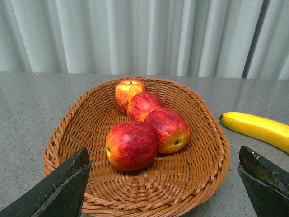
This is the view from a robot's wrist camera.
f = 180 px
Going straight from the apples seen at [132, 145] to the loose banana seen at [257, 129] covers 24.7 centimeters.
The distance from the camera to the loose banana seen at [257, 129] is 33.2 centimeters.
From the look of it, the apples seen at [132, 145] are 22.9 centimeters from the camera.
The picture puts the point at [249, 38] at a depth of 58.0 centimeters.
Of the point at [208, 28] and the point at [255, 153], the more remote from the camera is the point at [208, 28].
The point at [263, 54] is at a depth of 60.9 centimeters.
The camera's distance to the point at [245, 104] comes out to 46.9 centimeters.
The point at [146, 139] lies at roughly 23.8 centimeters from the camera.
